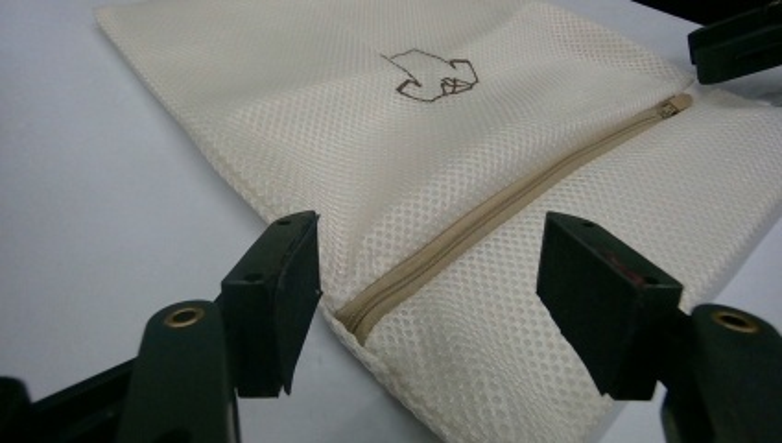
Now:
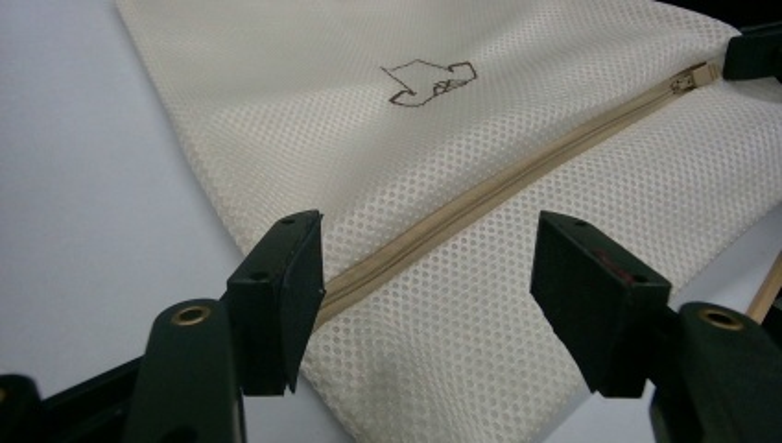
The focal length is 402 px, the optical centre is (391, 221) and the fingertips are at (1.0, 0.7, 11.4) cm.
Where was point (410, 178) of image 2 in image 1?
[436, 182]
